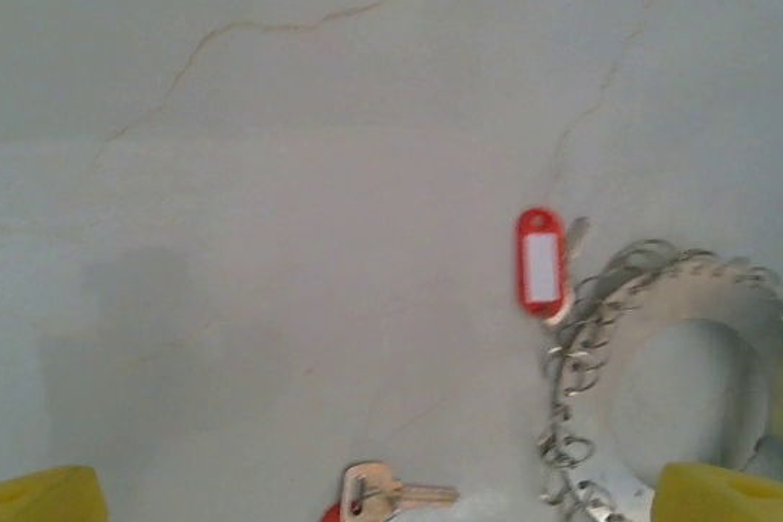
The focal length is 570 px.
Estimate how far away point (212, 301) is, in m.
0.20
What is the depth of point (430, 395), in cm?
23.3
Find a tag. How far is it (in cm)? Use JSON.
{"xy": [538, 260], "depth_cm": 25.0}
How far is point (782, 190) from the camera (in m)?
0.31
